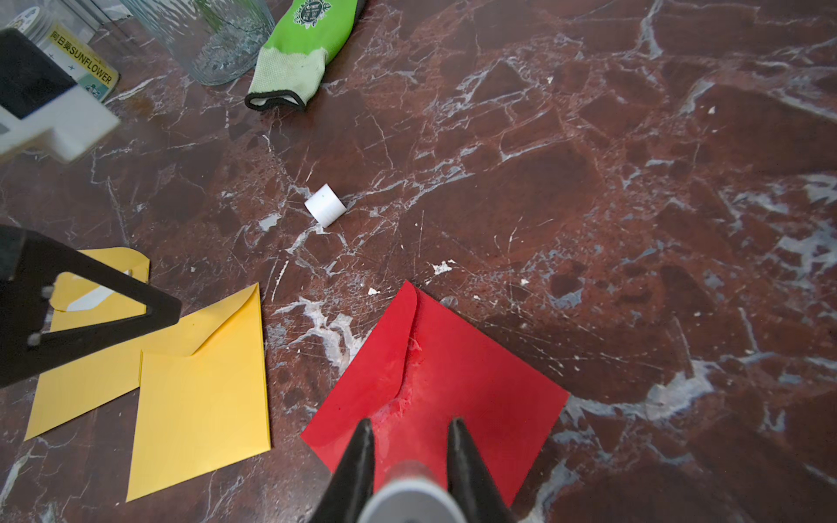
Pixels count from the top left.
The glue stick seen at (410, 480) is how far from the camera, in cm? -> 7.2 centimeters
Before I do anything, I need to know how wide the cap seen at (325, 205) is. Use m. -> 0.023 meters
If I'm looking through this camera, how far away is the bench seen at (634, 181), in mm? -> 186 millimeters
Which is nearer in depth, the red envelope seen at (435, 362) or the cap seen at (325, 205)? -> the red envelope
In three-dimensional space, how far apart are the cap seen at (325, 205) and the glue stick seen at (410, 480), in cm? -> 18.2 centimeters
